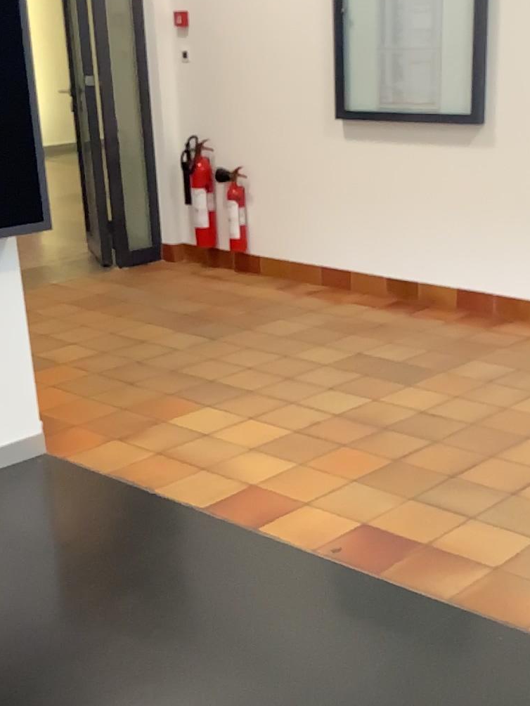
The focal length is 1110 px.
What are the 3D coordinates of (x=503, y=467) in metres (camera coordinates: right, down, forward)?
(0.85, 0.41, 3.90)

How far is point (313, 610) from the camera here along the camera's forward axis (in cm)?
299

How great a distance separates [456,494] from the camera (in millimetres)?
3694

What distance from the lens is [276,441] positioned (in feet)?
13.8

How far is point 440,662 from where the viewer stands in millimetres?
2709

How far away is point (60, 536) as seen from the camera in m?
3.49

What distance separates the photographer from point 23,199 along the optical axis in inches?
149

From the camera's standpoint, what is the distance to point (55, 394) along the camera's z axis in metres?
4.76

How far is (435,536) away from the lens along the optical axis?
340 cm

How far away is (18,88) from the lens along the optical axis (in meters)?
3.70
